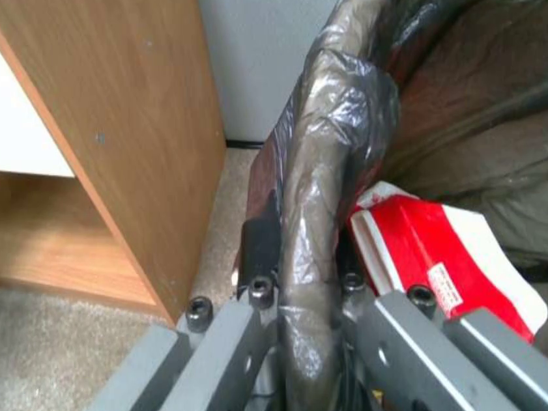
[request] From the camera, how far is the carton at (450, 262), in cm?
[reply] About 21.7 cm.
[request] Has the point at (416, 17) got more than 36 cm of space between it and the camera?
[reply] No.
[request] Could you work out the distance between the point at (541, 49) and the carton at (450, 262), in cm?
[reply] About 10.4 cm.
[request] camera to the point at (541, 49) distance pls
(Unit: cm)
[reply] About 17.2 cm.
[request] What's the as-the-crow-flies distance from the point at (508, 107) to the point at (416, 17), in cm?
[reply] About 9.1 cm.
[request] Can you measure the point at (532, 249) to the point at (379, 225), in cm?
[reply] About 10.7 cm.
[request] Do you think the point at (56, 409) or the point at (379, 225) is closer to the camera?
[reply] The point at (379, 225).
[request] How far away from the viewer does the point at (508, 107) sit, in cm?
[reply] About 19.9 cm.
